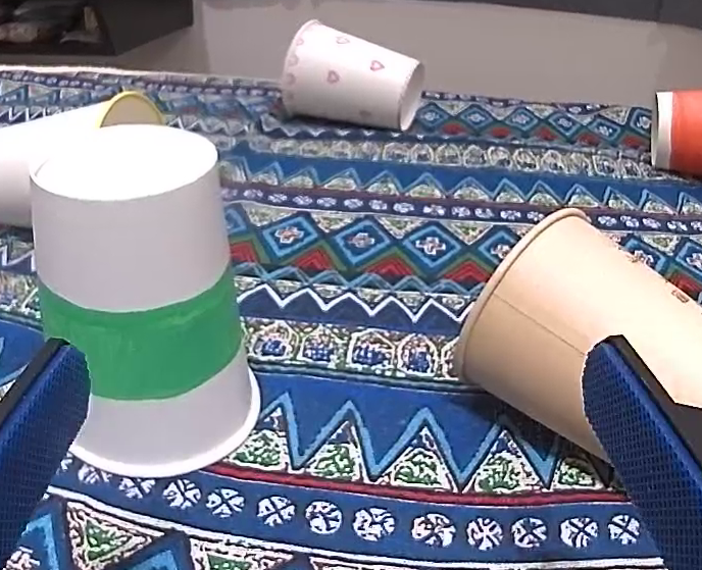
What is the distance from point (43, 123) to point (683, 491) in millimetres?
294

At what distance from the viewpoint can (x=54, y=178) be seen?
0.477 ft

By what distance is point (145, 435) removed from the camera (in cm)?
17.3

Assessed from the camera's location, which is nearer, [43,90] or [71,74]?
[43,90]

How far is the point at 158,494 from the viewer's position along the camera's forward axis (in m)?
0.175

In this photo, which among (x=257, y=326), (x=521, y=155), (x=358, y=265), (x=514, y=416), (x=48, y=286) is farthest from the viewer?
(x=521, y=155)

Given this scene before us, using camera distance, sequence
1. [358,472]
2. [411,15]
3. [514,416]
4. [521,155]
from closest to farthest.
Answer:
[358,472] → [514,416] → [521,155] → [411,15]

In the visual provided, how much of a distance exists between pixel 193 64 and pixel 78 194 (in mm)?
1177

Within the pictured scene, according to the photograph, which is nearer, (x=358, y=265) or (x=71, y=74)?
(x=358, y=265)

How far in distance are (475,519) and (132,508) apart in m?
0.098

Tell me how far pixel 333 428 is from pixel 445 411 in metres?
0.038

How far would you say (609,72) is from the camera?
1.035 metres

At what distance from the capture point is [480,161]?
0.399 m

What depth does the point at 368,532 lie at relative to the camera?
0.550 feet

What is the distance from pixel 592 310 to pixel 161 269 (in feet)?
0.379

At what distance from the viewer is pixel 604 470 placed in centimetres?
18.5

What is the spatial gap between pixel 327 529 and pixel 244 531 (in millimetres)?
23

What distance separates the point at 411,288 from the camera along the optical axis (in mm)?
275

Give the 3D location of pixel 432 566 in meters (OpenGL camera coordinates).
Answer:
(0.022, -0.078, -0.159)

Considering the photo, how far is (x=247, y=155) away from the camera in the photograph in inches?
15.65

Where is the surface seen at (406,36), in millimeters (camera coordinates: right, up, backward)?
(105, 452, -1085)

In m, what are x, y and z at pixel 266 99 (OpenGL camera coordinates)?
(-0.071, 0.154, -0.507)

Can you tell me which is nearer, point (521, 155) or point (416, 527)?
point (416, 527)
